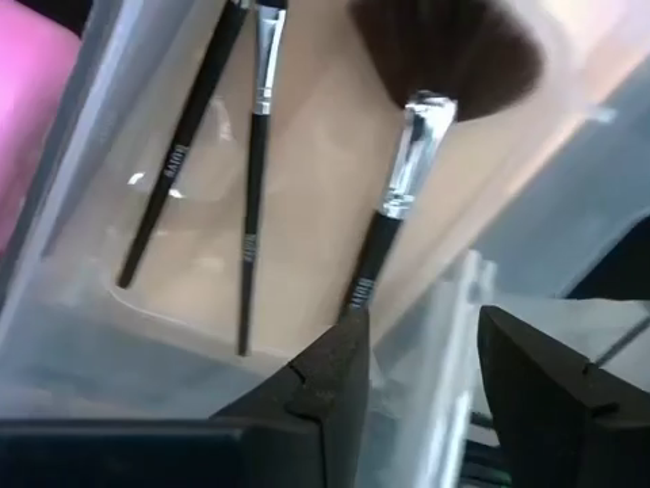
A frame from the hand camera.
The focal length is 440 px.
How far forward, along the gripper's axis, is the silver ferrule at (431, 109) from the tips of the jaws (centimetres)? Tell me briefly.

Looks like 5.2 centimetres.

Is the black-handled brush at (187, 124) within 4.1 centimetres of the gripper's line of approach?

no

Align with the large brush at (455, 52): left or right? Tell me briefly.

From what I can see, right.

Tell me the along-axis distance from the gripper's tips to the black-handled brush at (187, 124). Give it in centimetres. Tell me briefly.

The black-handled brush at (187, 124): 4.5 centimetres.

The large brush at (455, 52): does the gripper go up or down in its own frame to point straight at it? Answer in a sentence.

Move the gripper up.

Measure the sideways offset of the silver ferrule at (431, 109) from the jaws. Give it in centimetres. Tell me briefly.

0.4 centimetres right, roughly.

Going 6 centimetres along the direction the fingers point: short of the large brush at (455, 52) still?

no

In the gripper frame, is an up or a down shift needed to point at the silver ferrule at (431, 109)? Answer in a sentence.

It's up in the gripper's frame.

